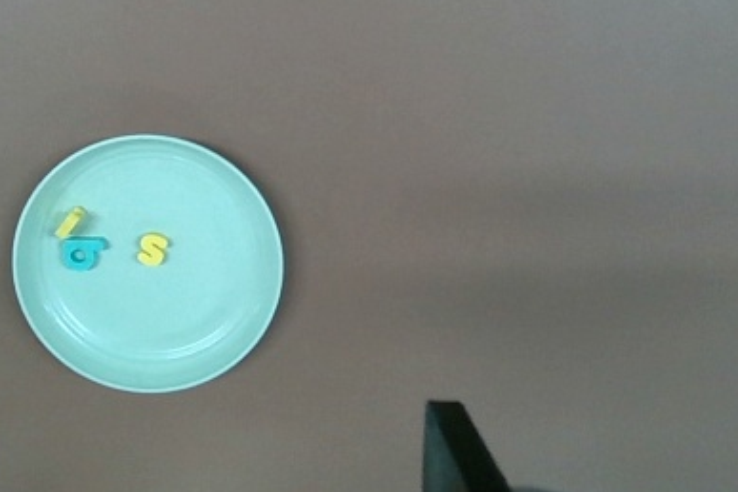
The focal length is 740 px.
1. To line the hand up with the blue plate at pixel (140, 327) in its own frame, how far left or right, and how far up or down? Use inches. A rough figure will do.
Left: 3 inches, down: 5 inches.
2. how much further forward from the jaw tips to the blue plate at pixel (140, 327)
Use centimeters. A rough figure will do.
About 40 centimeters.
